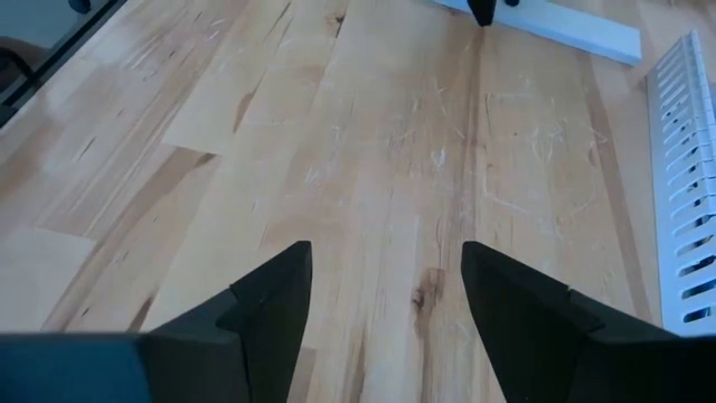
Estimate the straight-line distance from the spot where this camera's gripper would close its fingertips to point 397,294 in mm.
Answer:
98

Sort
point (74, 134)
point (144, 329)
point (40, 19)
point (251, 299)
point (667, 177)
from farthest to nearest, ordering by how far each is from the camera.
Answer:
1. point (40, 19)
2. point (667, 177)
3. point (74, 134)
4. point (144, 329)
5. point (251, 299)

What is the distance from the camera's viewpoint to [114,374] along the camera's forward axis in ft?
0.118

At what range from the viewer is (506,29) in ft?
1.150

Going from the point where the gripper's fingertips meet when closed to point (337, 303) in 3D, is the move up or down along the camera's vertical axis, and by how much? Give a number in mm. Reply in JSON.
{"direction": "down", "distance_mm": 36}

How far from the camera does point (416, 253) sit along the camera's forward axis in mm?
216

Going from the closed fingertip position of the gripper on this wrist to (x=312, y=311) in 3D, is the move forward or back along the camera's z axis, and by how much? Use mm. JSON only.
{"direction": "forward", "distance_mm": 82}

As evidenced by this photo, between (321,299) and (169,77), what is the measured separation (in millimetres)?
203

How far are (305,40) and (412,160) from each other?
14.8 cm

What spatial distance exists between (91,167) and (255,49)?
15.0cm

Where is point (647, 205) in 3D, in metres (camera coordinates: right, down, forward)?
(0.203, 0.003, 0.254)

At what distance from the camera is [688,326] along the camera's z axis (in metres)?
0.194

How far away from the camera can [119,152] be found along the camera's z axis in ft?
0.758

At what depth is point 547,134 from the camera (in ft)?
0.921

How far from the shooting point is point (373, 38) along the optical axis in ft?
1.057

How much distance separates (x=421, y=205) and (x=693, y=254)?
0.159 m

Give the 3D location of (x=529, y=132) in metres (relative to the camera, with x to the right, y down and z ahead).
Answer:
(0.132, -0.052, 0.280)

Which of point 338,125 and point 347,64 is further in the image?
point 347,64

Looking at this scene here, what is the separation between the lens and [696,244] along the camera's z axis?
8.29 inches

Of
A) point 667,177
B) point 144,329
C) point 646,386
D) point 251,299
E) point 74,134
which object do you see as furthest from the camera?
point 667,177

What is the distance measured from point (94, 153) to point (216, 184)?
0.265ft

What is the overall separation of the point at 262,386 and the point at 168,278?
0.498 feet

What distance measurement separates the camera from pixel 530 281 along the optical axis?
0.257ft

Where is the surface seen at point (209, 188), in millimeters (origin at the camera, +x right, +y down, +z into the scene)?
(-91, -8, 224)

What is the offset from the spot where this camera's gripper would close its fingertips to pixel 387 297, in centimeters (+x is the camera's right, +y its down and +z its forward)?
(0.6, 3.4, 9.1)

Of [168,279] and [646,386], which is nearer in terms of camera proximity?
[646,386]

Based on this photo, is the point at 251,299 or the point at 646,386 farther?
the point at 251,299
